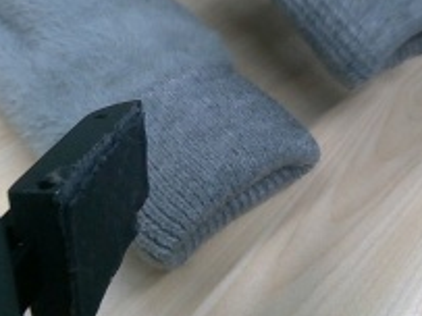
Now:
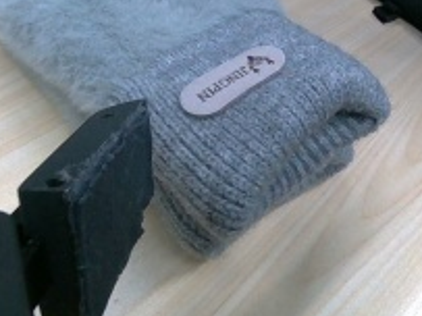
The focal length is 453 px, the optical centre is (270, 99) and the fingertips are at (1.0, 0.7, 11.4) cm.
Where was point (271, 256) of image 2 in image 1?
[239, 263]
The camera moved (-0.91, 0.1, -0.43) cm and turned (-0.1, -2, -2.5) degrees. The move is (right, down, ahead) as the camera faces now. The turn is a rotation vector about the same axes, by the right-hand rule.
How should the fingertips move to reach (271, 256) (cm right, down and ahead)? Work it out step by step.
Match in image 1: (239, 263)
Lens distortion: small
With the camera's turn undone = (239, 263) rotated by (0.1, 2, 2.5) degrees = (248, 261)
Disparity in x = 248 - 271 = -23 px
Pixels from centre = 248 - 270 = -22 px
Depth = (focal length × move right - pixels from centre × move ahead) / disparity = (453 × (-0.91) - (-22) × (-0.43)) / (-23) = (-412.23 - 9.46) / (-23) = -421.69 / (-23) = 18.3 cm
Right of the camera = (x - centre x) × depth / focal length = (271 - 270) × 18.3 / 453 = 0.0 cm
Down from the camera = (y - centre y) × depth / focal length = (256 - 99) × 18.3 / 453 = 6.3 cm
Offset = (right, down, depth) - fingertips = (0.0, 6.3, 18.3) - (1.0, 0.7, 11.4) = (-1.0, 5.6, 6.9) cm
Between the fingers? no
